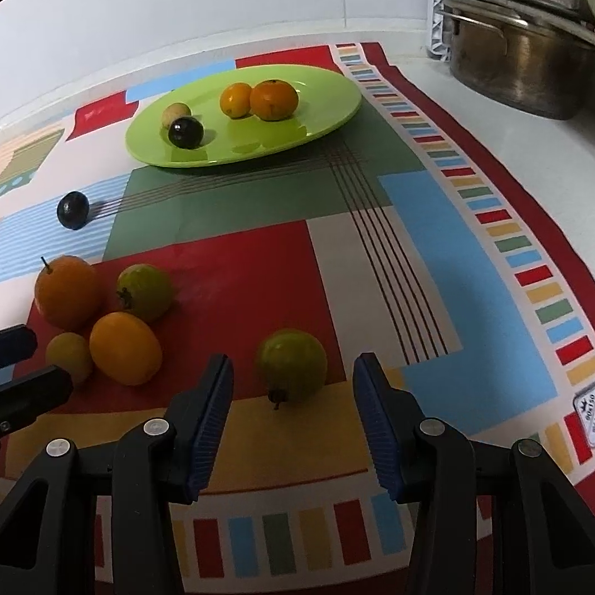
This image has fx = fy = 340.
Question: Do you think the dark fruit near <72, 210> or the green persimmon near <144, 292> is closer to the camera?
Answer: the green persimmon

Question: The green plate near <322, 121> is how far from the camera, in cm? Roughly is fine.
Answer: 25 cm

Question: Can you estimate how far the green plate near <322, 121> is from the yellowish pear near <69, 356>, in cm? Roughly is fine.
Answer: 24 cm

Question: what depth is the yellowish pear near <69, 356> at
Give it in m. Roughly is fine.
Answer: 0.13 m

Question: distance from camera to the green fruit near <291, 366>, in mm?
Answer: 121 mm

